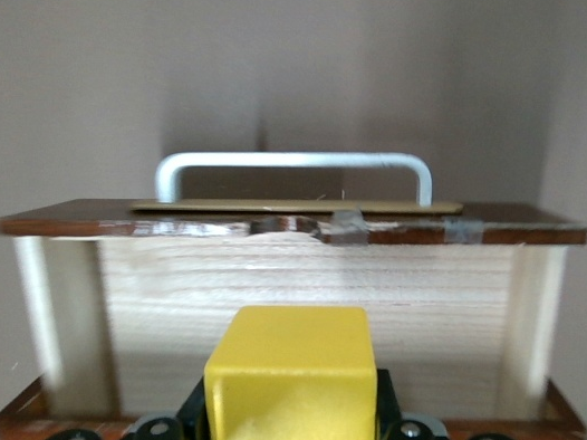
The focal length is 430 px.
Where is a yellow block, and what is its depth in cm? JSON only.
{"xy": [289, 373], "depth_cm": 12.1}
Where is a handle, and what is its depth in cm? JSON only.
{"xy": [171, 169], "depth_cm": 26.2}
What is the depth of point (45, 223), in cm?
23.8
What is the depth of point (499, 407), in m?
0.325
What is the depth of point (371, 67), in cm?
38.1
